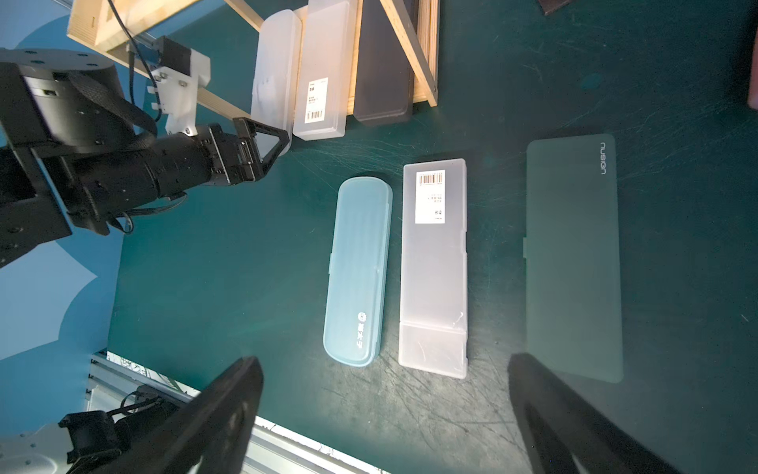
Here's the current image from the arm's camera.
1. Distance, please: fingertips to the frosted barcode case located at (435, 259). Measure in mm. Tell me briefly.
It's 204 mm.
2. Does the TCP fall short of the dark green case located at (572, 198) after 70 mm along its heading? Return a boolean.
true
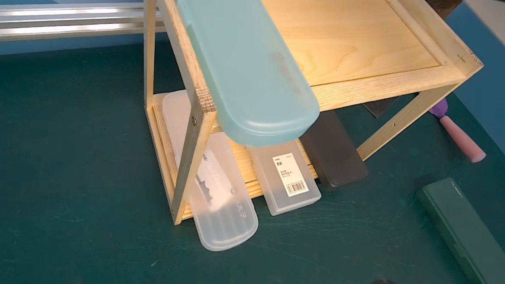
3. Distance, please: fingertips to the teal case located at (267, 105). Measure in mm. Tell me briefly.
It's 106 mm.
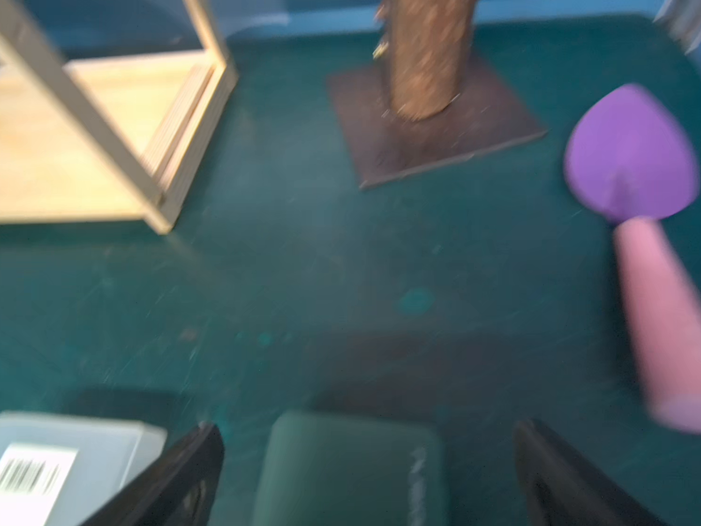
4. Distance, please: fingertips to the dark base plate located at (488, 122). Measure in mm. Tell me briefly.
It's 244 mm.
